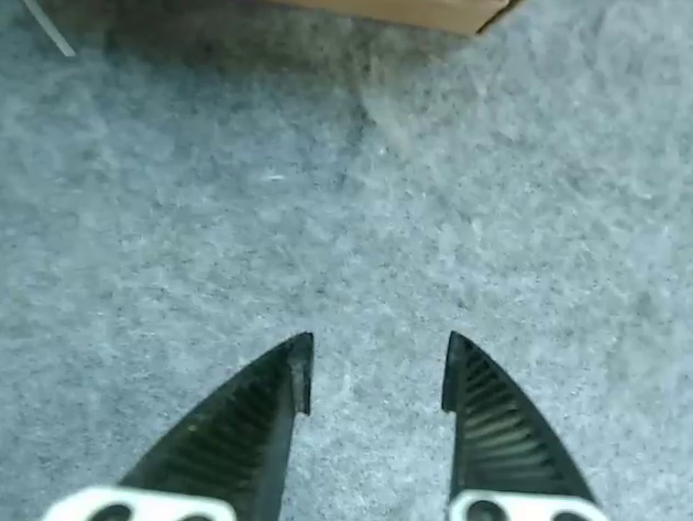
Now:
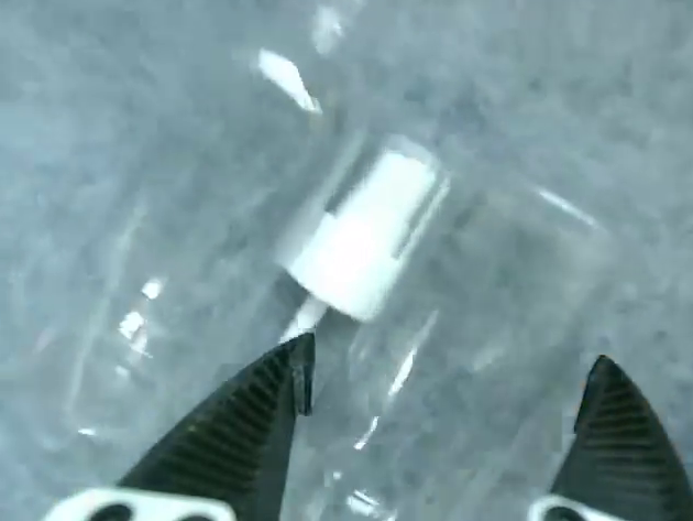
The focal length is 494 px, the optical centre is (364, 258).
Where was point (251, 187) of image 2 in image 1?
out of view
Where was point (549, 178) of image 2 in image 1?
out of view
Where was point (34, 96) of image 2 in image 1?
out of view
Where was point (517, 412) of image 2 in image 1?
out of view
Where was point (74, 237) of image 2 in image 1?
out of view
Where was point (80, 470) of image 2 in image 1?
out of view
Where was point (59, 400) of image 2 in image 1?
out of view
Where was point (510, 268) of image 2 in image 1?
out of view
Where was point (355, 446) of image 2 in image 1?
out of view
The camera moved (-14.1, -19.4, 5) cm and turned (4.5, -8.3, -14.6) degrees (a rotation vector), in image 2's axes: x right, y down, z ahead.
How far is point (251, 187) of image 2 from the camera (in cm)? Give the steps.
In image 1: out of view, so can't triangulate
Depth by eye: about 13.4 cm
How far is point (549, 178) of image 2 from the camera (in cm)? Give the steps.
In image 1: out of view, so can't triangulate
Depth by eye: about 12.3 cm
